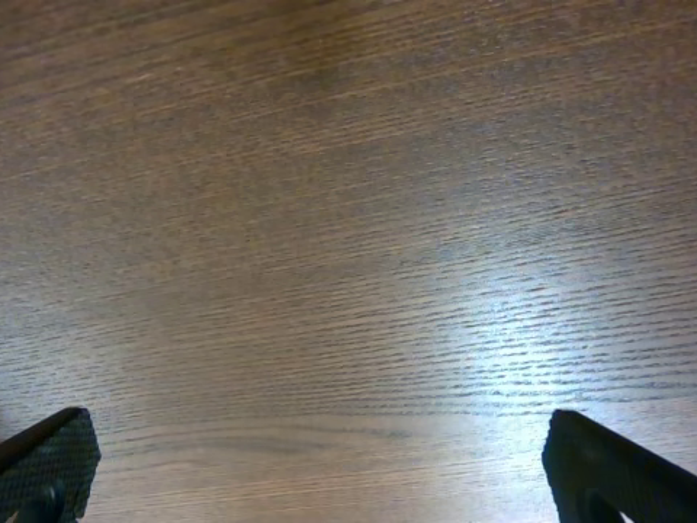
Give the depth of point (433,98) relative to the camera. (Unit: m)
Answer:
0.147 meters from the camera.
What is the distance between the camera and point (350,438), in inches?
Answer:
Roughly 8.3 inches.
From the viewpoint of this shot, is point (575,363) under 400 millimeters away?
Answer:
yep
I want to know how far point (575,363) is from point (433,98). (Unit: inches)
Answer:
The distance is about 4.8 inches.
